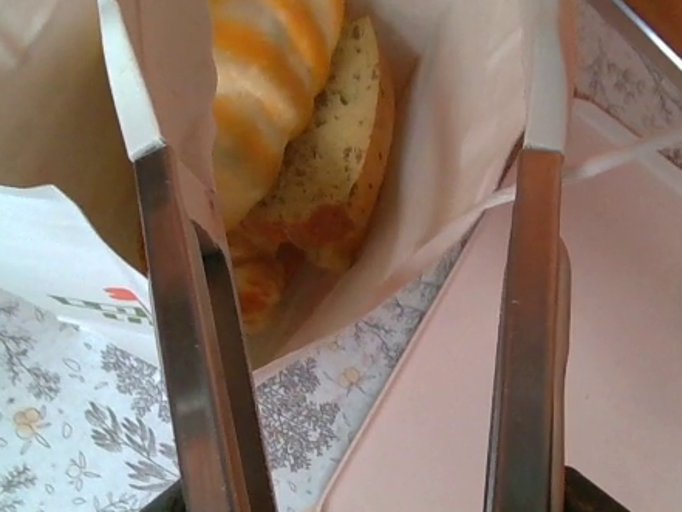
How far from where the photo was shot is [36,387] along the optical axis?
0.357 m

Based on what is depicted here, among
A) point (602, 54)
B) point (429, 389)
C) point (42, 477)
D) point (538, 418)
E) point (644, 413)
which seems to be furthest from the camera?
point (602, 54)

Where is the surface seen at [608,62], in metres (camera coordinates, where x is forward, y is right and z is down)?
(0.489, 0.217, -0.156)

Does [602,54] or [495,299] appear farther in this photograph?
[602,54]

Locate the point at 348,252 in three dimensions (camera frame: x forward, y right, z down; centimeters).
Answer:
(26.5, 0.4, -0.1)

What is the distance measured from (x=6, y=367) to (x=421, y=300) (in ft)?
0.857

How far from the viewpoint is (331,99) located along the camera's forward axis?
0.854 feet

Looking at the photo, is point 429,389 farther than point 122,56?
Yes

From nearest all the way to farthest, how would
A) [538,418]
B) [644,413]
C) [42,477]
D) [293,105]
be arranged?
1. [538,418]
2. [293,105]
3. [42,477]
4. [644,413]

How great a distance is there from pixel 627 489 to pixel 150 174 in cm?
43.4

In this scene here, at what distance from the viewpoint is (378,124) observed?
0.846 feet

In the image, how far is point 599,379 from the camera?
0.425m

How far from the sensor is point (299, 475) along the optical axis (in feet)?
1.227

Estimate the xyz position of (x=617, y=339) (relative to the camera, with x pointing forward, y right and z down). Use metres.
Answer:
(0.435, 0.206, 0.062)

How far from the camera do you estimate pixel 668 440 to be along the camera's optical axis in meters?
0.426

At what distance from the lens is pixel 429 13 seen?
27.5 centimetres

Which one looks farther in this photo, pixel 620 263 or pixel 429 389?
pixel 620 263

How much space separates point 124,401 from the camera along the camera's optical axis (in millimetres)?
364

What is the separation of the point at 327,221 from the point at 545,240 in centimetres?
16.6

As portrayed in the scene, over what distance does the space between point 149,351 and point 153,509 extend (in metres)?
0.295

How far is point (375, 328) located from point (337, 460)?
89 millimetres

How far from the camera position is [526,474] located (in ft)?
0.253

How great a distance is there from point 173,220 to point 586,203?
42.4 cm
